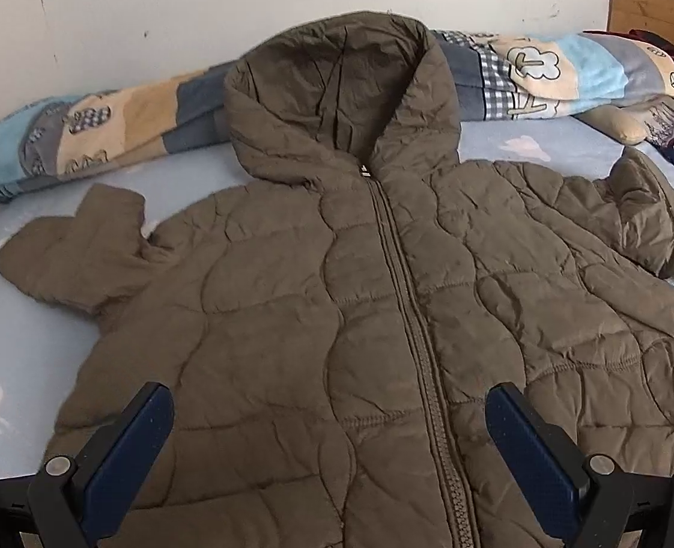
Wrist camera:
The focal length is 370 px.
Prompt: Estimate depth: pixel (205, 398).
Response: Its depth is about 8.4 inches.

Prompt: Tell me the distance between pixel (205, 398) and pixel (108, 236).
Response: The distance is about 8.3 inches.

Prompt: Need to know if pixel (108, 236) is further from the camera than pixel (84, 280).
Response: Yes.

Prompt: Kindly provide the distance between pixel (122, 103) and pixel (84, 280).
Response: That's roughly 21.4 inches.

